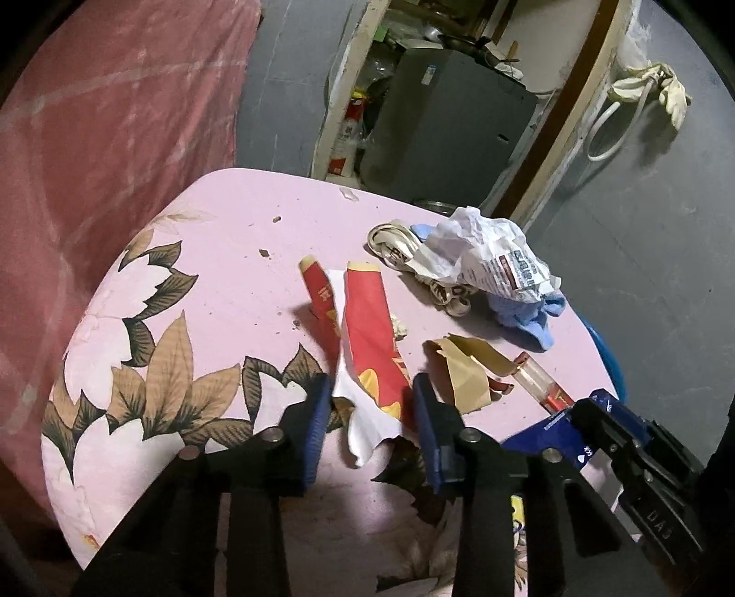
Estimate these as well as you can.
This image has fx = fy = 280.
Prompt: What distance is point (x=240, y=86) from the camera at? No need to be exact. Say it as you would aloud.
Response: thirty-six centimetres

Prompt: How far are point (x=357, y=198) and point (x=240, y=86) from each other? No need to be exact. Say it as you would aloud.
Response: thirty-nine centimetres

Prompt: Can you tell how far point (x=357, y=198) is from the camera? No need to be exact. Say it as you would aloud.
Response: twenty-eight centimetres

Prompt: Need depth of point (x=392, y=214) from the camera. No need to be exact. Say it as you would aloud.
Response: twenty-eight centimetres

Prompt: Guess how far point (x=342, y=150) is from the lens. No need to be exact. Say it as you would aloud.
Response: one hundred forty-one centimetres

